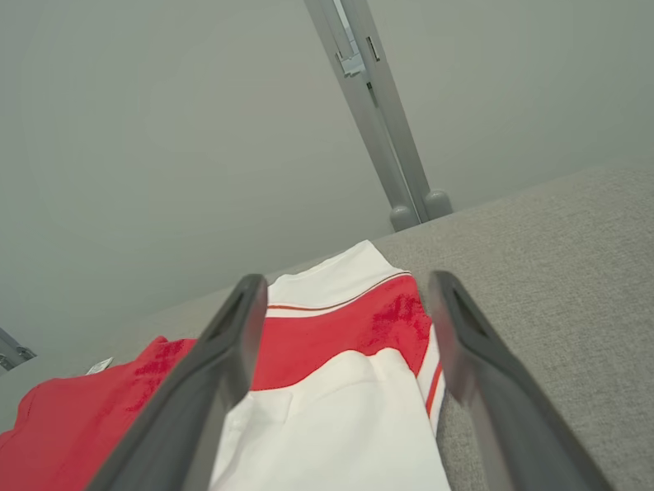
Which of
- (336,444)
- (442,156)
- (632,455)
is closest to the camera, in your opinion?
(632,455)

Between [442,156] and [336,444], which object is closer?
[336,444]

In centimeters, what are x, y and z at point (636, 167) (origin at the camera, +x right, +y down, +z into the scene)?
(25.8, -6.6, 32.8)

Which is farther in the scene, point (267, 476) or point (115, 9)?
point (115, 9)

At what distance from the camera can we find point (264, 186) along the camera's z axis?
0.710 metres

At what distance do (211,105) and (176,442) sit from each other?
0.650 m

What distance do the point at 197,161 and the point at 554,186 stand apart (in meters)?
0.551

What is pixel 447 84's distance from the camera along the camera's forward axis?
23.59 inches

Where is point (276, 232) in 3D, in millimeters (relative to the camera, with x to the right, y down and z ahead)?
(-93, -25, 757)

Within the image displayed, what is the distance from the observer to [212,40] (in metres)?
0.592

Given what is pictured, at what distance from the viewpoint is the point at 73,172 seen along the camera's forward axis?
72.2 cm

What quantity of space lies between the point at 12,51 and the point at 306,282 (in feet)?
2.028

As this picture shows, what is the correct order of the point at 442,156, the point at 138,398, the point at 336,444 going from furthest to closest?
the point at 442,156 > the point at 138,398 > the point at 336,444

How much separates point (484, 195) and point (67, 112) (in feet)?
2.327

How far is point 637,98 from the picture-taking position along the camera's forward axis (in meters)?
0.582

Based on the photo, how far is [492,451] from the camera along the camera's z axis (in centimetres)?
6.8

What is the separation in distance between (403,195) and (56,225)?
2.194ft

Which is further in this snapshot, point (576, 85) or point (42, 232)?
point (42, 232)

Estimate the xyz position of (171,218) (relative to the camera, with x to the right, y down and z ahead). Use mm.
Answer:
(-288, -51, 758)

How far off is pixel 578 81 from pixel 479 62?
0.148m

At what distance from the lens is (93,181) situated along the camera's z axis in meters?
0.729

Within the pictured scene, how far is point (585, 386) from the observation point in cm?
18.8

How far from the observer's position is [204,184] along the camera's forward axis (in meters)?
0.717
